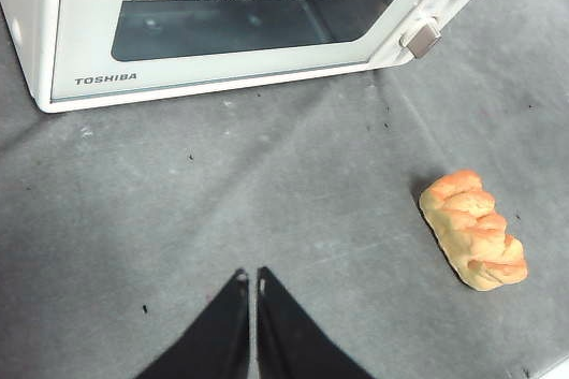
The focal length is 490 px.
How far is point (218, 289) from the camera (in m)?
0.342
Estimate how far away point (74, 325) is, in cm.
29.5
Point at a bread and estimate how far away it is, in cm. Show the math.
Location: (485, 256)
Edge pixels: (441, 179), (503, 284)
Apparent size = sqrt((503 - 441)^2 + (284 - 179)^2) = 122 px
Physical size ≈ 10.3 cm
Depth = focal length * physical size / apparent size = 490 * 10.3 / 122 = 41.4 cm
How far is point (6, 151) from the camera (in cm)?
33.2
